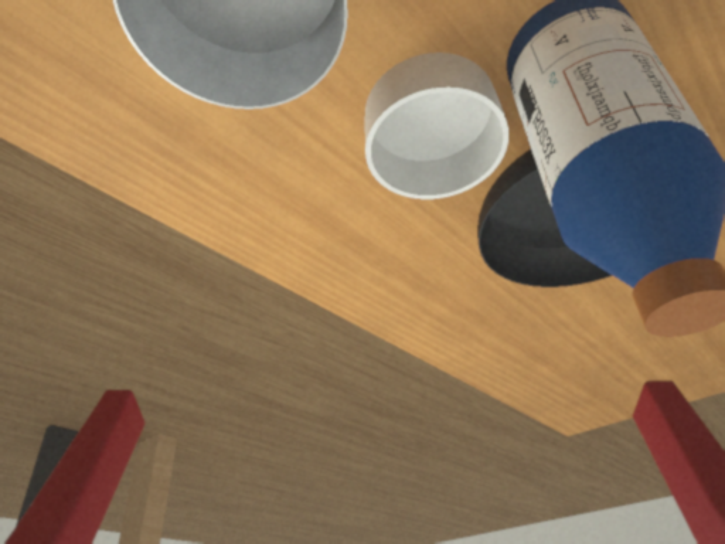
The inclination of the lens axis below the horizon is 36 degrees.
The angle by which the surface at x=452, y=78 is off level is 89 degrees.
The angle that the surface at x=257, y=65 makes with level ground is 90 degrees.
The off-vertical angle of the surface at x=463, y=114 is 90 degrees.
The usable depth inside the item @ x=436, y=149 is 0.029 meters.
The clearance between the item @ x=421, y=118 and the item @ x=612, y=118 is 0.007 meters.
